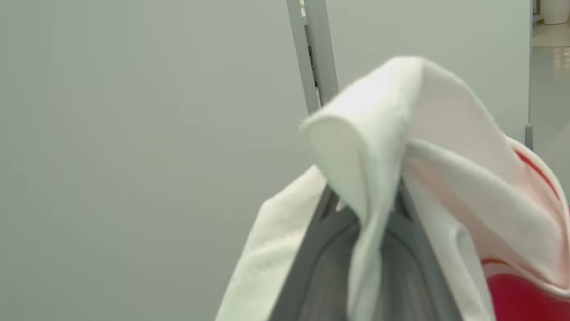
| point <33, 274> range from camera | 0.568 metres |
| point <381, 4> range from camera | 0.819 metres |
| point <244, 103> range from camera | 0.701 metres |
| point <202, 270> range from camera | 0.706 metres |
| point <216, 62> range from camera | 0.657 metres |
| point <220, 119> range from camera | 0.680 metres |
